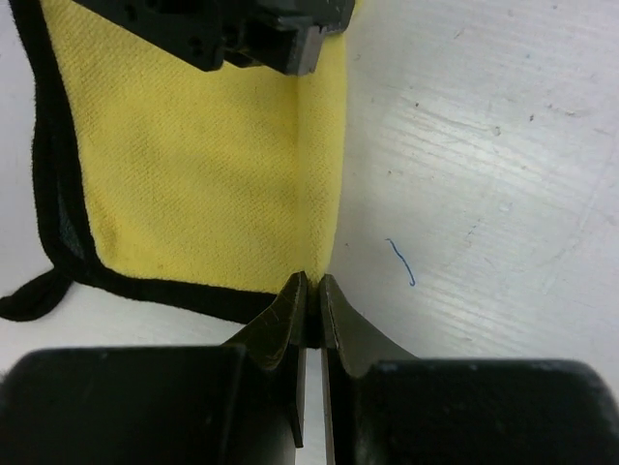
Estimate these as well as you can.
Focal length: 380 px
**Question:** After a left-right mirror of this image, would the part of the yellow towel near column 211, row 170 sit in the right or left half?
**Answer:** right

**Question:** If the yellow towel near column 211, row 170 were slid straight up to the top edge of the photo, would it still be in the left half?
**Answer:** yes

